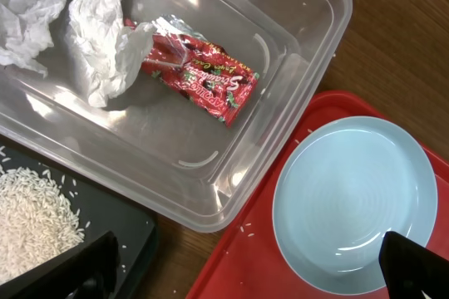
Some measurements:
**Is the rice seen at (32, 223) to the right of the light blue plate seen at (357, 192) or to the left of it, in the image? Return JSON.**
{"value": "left"}

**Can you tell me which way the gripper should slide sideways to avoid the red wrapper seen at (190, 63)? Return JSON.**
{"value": "right"}

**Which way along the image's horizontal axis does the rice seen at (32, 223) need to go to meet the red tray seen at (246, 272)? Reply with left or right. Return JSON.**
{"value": "right"}

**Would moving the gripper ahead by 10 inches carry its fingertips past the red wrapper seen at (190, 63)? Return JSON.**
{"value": true}

